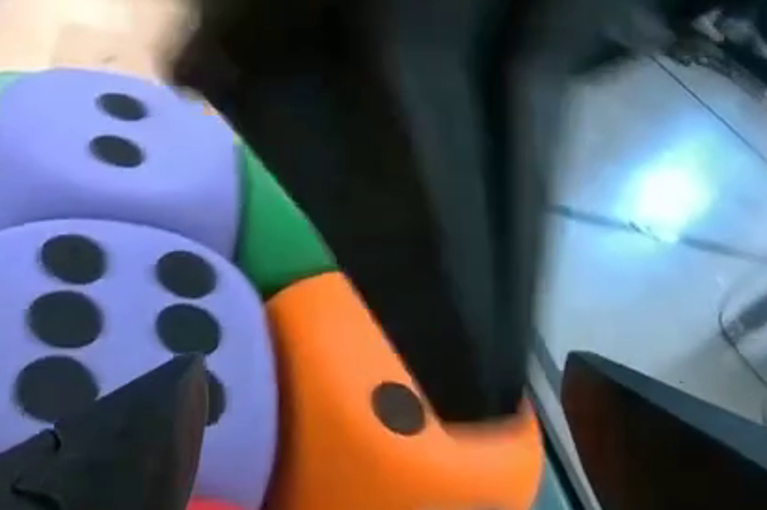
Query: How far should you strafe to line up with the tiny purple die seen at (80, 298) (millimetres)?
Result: left by 69 mm
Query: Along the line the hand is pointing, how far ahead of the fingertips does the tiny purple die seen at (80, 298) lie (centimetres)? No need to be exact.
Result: 3 cm
